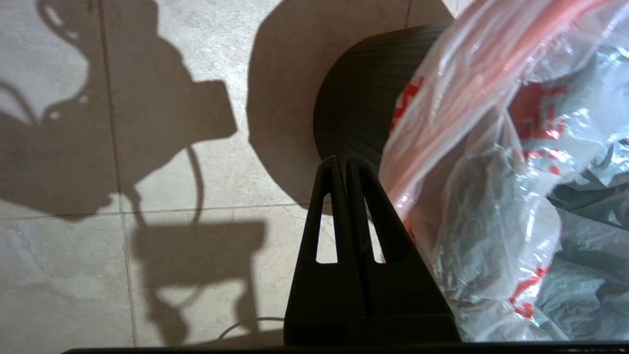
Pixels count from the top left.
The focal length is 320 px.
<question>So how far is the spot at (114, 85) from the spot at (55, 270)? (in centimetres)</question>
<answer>21.1 centimeters.</answer>
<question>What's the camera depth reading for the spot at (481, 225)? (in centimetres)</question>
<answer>12.6 centimeters.</answer>
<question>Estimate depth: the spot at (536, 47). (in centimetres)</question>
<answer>10.9 centimeters.</answer>
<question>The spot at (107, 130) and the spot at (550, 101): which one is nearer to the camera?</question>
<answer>The spot at (550, 101).</answer>
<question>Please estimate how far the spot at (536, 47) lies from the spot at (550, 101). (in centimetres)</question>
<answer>1.9 centimeters.</answer>
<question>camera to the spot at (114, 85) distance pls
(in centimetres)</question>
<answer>29.8 centimeters.</answer>
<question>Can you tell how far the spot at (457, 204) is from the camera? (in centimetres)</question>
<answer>13.2 centimeters.</answer>
